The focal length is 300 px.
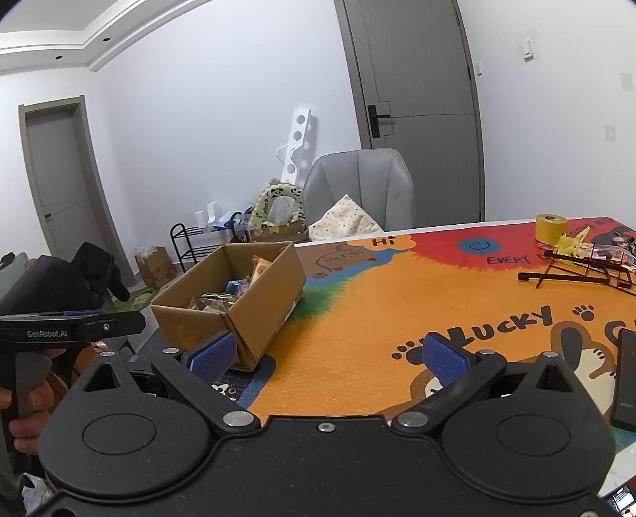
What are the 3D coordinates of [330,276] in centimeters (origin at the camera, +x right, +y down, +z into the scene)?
(1.0, 2.5, 56.7)

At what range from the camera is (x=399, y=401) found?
0.935ft

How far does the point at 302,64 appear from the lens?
1.715m

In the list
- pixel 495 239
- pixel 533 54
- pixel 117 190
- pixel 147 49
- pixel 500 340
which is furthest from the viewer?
pixel 117 190

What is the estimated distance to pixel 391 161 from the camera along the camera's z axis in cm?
112.9

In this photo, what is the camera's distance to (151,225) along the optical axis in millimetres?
2444

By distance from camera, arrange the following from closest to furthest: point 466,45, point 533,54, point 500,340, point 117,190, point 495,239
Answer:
1. point 500,340
2. point 495,239
3. point 533,54
4. point 466,45
5. point 117,190

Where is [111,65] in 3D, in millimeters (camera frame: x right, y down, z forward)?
(-1997, -1851, 1762)

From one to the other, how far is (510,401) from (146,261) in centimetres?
277.6

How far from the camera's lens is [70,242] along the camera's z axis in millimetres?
1892

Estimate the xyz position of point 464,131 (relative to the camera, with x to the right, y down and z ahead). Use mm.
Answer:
(965, -914, 1761)

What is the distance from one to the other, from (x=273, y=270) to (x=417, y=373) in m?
0.235

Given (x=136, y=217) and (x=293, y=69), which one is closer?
(x=293, y=69)

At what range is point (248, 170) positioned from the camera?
2101 millimetres

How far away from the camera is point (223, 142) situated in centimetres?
202.6

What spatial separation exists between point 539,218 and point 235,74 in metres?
2.116

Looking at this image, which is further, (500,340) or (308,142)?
(308,142)

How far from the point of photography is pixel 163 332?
0.378 meters

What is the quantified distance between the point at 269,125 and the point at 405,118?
947mm

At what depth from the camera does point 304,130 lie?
1860mm

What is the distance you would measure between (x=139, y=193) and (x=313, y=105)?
68.90 inches

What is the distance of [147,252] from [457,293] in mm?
2674

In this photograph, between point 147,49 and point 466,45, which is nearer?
point 466,45
